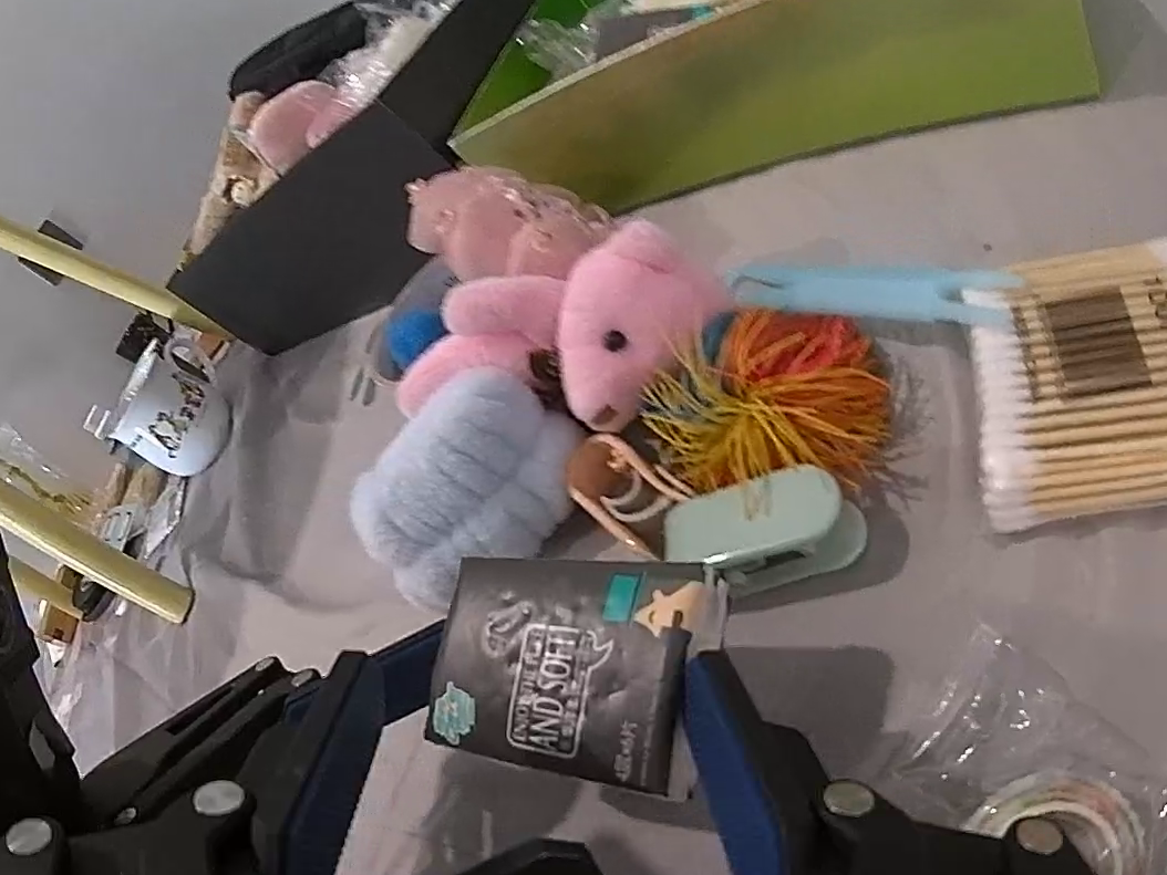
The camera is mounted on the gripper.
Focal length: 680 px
Which way across the photo must the green box at 964,29 be dragged so that it reaches the pink plush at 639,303? Answer right or left.
=> Left.
How does the mug compare with the green box at 964,29 in distance from the camera? Answer closer or farther.
=> Farther.
Imagine sliding the mug at 172,414 to where the black box at 559,668 is: how far left/right, up/down and forward/back does it go, by the camera's axes? Report lengths in metres.
=> Right: 0.294 m / down: 0.097 m / back: 0.359 m.
Is the mug farther from or closer to the camera than the pink plush? State which.
=> Farther.
Assess: is the pink plush narrow enough for a finger spread of 0.097 m?
=> Yep.
Which direction on screen, down or up, brings the green box at 964,29 to the mug?
=> Down.
